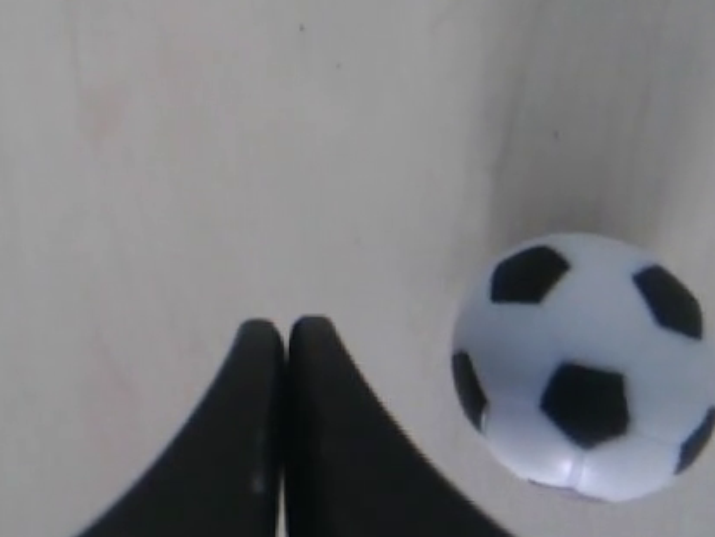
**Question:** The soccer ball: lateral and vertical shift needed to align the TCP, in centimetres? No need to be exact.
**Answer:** 4 centimeters right / 1 centimeter up

